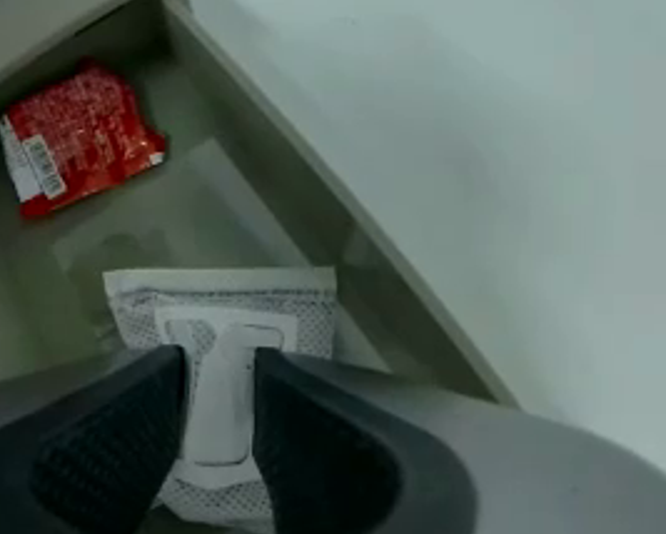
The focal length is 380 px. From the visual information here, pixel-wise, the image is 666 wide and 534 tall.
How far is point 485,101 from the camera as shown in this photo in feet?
0.512

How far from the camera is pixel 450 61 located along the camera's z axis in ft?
0.518

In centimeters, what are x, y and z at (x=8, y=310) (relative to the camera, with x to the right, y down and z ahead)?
(-10.2, 2.1, 9.6)

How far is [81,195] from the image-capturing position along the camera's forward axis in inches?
4.37

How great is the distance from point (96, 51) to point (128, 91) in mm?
21

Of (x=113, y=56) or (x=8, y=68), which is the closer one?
(x=8, y=68)

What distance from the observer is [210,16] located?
15.0 centimetres

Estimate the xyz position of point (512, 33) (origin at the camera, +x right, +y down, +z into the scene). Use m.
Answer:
(0.096, -0.108, 0.165)

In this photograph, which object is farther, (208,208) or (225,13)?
(225,13)

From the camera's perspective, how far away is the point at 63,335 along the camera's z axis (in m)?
0.111

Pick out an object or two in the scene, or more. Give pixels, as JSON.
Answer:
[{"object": "white-grey packet", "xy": [215, 315]}]

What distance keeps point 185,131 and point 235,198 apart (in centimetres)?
3.3

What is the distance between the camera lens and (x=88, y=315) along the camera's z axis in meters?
0.114

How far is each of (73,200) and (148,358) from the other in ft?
0.212

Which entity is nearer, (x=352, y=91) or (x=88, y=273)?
(x=88, y=273)

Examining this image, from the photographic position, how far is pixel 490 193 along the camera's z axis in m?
0.149

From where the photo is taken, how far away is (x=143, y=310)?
116 mm

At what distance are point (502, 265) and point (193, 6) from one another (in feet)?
0.605
